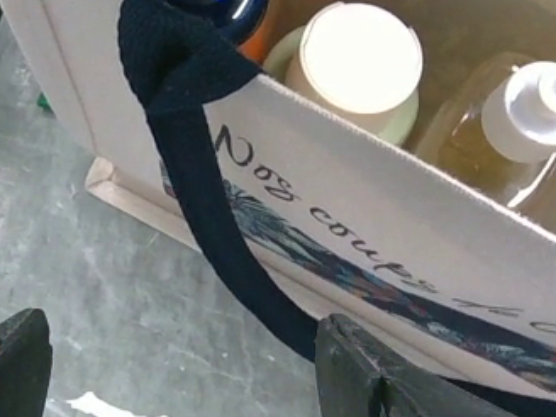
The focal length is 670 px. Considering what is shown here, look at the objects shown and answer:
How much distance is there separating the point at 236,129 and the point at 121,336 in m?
0.238

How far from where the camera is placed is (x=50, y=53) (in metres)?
0.222

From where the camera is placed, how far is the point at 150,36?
5.59 inches

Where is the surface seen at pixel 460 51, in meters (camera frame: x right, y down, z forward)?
(0.087, -0.076, 0.338)

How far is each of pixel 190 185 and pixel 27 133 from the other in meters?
0.251

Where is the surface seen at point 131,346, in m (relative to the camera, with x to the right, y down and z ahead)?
(-0.084, 0.079, 0.371)

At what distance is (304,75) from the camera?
0.253 meters

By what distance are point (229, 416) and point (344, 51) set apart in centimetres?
21.4

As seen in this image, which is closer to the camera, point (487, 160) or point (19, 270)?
point (487, 160)

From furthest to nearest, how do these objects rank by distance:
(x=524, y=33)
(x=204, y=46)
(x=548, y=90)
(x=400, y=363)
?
(x=524, y=33) > (x=548, y=90) > (x=204, y=46) > (x=400, y=363)

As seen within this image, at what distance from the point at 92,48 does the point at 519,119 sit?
142mm

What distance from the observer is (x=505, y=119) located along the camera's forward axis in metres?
0.236

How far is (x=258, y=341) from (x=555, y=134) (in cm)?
20.7

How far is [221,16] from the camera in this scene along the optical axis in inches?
9.98

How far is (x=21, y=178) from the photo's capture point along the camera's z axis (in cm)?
38.7

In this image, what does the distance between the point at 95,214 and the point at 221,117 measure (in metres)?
0.242

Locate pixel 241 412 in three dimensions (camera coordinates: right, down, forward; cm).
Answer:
(-2.1, 11.5, 37.0)

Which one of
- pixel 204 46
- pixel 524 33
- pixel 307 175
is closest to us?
pixel 204 46

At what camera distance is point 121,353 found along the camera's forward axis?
14.54 inches

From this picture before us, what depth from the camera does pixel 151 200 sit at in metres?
0.384

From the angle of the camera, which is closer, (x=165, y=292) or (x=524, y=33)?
(x=524, y=33)

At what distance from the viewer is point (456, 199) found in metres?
0.149

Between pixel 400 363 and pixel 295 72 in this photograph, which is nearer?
pixel 400 363
